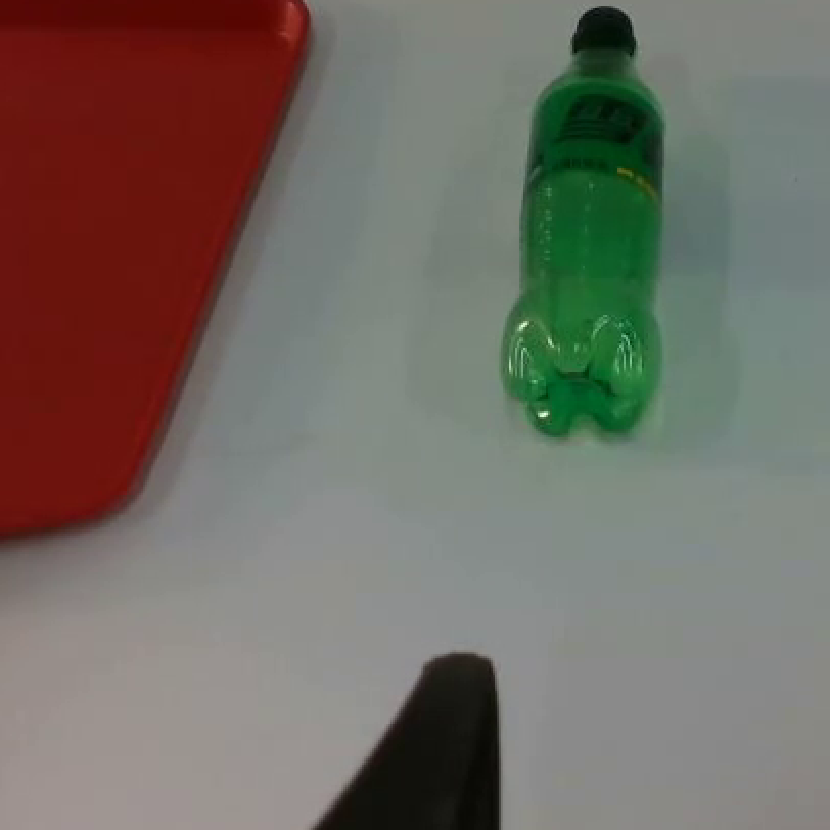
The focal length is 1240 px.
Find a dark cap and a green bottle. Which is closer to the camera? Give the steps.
Dark cap: at (604, 27), depth ≈ 59.1 cm
Green bottle: at (581, 344), depth ≈ 45.5 cm
Comparison: 45.5 < 59.1
Closer to the camera: green bottle
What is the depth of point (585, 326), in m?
0.458
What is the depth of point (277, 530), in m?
0.470
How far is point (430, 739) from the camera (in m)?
0.098
